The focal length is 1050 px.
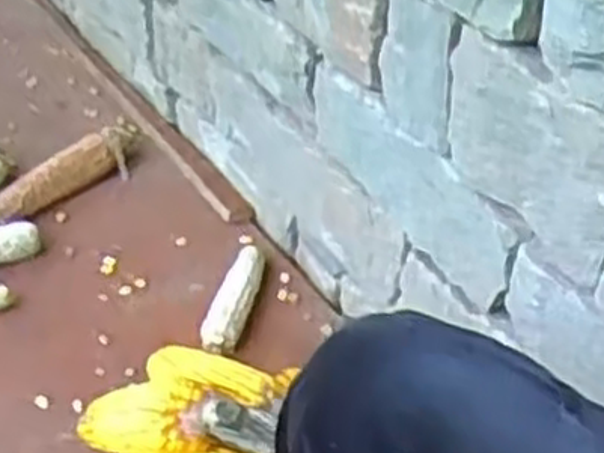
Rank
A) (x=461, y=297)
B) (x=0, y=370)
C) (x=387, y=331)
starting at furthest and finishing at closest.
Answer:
(x=0, y=370) → (x=461, y=297) → (x=387, y=331)

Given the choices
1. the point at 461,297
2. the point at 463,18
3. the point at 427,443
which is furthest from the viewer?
the point at 461,297

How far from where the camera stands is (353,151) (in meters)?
0.989

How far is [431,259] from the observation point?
0.934 metres

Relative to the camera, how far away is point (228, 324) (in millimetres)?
1076

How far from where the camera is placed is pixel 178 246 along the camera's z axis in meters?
1.219

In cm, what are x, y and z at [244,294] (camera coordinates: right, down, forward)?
(-5.9, 7.1, 110.6)

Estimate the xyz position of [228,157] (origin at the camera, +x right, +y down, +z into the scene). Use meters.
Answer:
(-0.084, -0.080, 1.244)

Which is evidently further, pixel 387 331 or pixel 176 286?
pixel 176 286

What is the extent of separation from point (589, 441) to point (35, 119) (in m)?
1.103

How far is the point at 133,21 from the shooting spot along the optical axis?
1318mm

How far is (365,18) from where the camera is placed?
850mm

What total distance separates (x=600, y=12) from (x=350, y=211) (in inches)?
18.31

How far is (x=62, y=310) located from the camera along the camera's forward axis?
1141mm

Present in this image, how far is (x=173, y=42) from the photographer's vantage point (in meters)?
1.228

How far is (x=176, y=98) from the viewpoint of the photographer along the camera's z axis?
1.300m

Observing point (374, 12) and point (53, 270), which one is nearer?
point (374, 12)

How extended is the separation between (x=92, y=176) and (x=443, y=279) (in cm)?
51.8

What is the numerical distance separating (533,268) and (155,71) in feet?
2.188

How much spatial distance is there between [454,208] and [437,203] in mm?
25

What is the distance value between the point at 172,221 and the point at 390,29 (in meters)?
0.498

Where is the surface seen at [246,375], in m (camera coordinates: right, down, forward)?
(-0.045, 0.123, 0.876)
